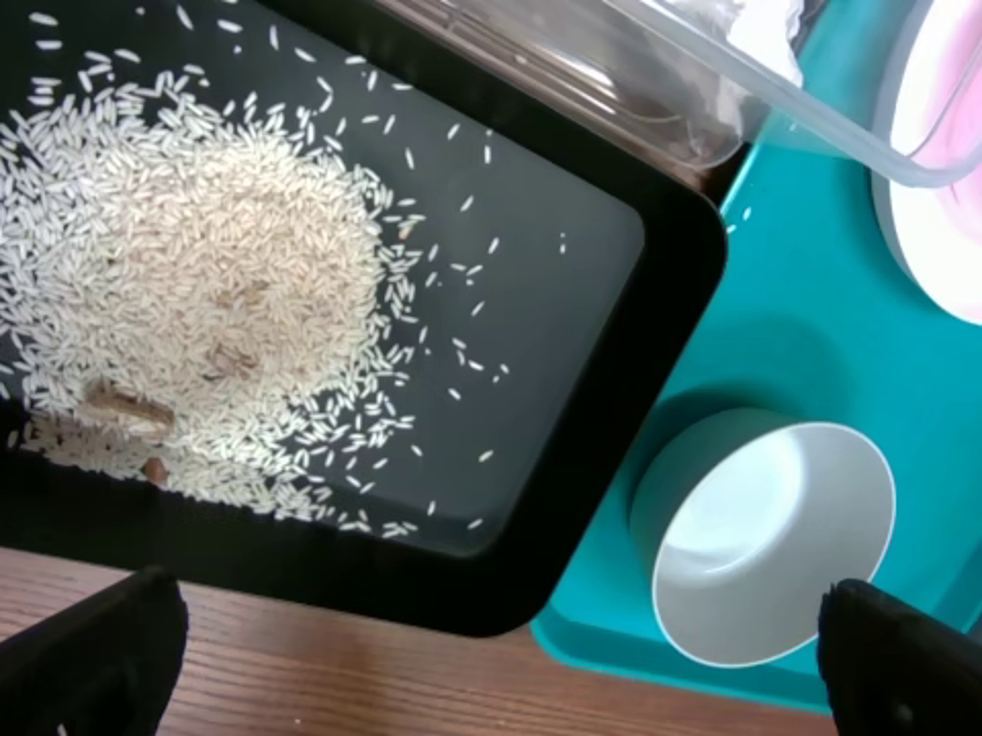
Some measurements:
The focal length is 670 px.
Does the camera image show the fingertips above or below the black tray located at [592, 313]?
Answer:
below
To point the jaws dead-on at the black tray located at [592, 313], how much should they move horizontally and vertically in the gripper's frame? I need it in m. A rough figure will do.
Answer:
right: 0.04; down: 0.03
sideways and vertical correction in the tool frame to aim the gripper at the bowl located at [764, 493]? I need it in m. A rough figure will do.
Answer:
right: 0.13; down: 0.13
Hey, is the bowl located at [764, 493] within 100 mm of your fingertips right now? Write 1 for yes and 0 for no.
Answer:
0
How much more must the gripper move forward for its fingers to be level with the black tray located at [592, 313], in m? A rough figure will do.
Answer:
0.18
